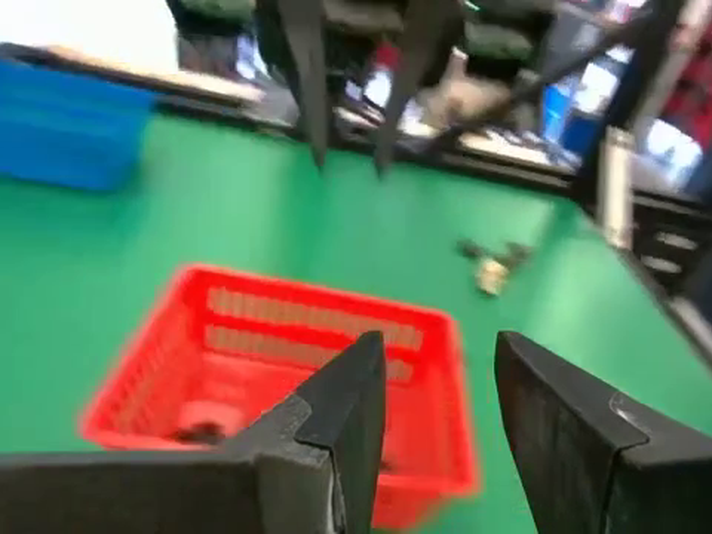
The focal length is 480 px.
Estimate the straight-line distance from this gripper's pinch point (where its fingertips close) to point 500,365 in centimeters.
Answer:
1.5

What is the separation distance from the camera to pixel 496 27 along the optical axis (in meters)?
0.235

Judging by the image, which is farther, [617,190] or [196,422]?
[617,190]

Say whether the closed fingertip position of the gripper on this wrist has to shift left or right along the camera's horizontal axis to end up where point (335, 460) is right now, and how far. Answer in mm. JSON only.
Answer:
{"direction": "left", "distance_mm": 22}

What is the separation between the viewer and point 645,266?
669 mm

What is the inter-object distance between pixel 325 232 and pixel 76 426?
25.3 cm

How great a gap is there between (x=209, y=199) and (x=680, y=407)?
42.1cm

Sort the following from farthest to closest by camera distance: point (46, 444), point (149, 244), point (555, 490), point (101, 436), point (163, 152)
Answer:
point (163, 152), point (149, 244), point (46, 444), point (101, 436), point (555, 490)

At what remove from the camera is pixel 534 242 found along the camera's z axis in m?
0.518

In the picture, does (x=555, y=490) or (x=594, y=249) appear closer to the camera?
(x=555, y=490)

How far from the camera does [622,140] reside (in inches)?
21.88

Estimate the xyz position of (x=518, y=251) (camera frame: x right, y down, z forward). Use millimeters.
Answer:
(163, -16, 470)

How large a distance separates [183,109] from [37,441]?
441 millimetres

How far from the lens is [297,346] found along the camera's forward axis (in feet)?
0.947

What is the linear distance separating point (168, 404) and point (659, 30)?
585 mm

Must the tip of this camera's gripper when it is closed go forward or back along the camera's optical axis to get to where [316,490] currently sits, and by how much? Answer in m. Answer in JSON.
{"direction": "back", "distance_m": 0.056}

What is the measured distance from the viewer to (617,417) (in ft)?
0.207

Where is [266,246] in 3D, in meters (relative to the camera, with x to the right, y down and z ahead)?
(-0.072, -0.016, 0.398)

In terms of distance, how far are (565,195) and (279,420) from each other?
66.6 centimetres

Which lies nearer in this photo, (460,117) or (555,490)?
(555,490)

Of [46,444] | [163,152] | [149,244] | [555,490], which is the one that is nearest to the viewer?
[555,490]

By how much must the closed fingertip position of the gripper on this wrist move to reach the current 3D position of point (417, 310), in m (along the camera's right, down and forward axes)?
(0.016, 0.005, 0.167)

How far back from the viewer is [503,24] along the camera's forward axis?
236 millimetres

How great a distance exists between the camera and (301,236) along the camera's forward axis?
1.392 feet

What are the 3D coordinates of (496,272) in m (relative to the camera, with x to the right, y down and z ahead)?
(0.123, 0.005, 0.413)

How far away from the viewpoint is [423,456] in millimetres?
245

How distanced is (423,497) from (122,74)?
620 millimetres
